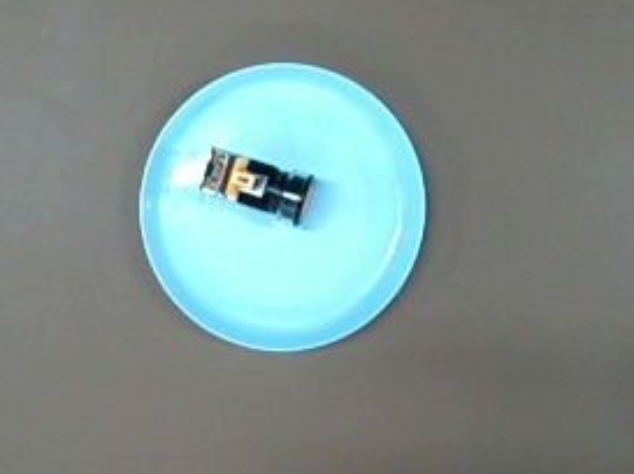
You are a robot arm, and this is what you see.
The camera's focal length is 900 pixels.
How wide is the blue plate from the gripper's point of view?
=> 18.5 cm.
